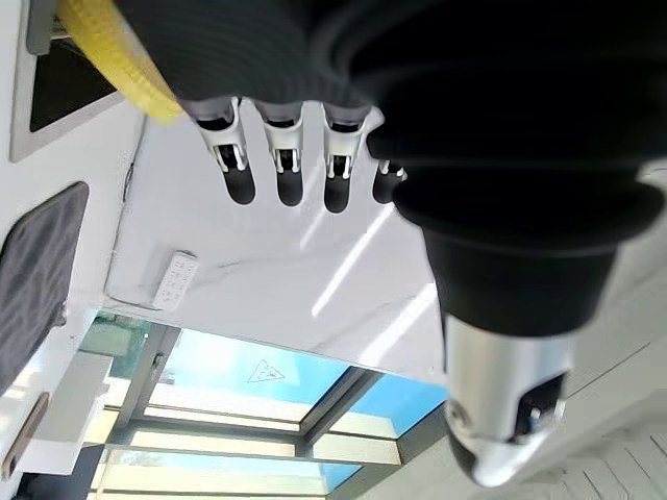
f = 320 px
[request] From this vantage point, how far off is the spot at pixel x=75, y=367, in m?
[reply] roughly 0.955 m
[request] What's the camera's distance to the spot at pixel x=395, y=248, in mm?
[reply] roughly 1006 mm
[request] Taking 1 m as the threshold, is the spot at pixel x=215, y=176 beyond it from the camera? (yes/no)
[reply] no
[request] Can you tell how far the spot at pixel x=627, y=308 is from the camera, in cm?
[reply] roughly 132.9 cm
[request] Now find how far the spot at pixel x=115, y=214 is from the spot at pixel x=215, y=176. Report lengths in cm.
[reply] roughly 24.2 cm
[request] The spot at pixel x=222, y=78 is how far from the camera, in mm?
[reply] roughly 73 mm
